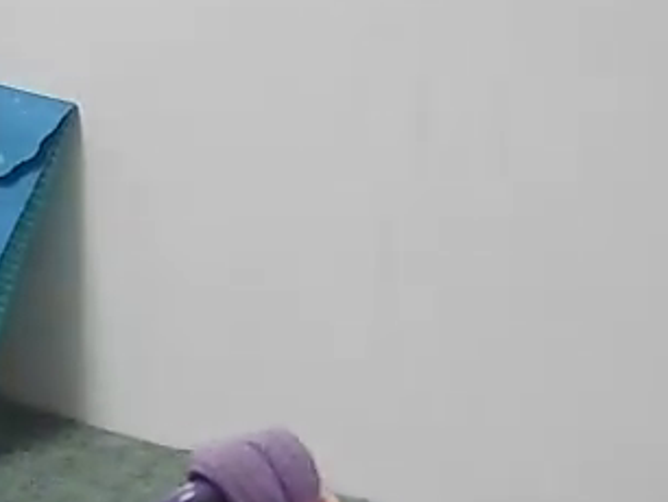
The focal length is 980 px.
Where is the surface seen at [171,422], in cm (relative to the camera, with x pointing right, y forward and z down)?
(-11.1, 66.4, 11.6)

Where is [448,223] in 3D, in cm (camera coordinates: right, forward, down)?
(6.4, 55.2, -1.5)

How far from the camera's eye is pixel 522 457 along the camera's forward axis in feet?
1.843

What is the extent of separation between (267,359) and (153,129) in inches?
6.22

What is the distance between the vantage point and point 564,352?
53.8 cm

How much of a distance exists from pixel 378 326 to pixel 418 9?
179 millimetres

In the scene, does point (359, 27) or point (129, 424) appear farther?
point (129, 424)

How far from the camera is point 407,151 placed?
21.83 inches

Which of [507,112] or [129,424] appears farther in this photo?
[129,424]

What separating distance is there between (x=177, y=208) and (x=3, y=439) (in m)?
0.200

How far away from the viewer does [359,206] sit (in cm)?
57.3

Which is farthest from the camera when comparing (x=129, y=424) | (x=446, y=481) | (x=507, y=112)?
(x=129, y=424)

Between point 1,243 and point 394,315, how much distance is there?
0.245 meters

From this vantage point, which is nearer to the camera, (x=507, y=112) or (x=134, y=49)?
(x=507, y=112)

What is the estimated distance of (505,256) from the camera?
54.2 centimetres

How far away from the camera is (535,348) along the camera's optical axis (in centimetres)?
54.5

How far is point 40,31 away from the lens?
644 millimetres

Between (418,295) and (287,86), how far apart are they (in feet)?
0.464

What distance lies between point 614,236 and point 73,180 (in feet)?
1.145

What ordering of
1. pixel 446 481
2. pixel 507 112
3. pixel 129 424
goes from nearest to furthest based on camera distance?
pixel 507 112
pixel 446 481
pixel 129 424

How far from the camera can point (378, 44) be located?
54.9 cm

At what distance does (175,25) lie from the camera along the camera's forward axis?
0.601 meters

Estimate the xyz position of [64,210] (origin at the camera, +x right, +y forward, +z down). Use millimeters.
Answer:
(-179, 664, -26)
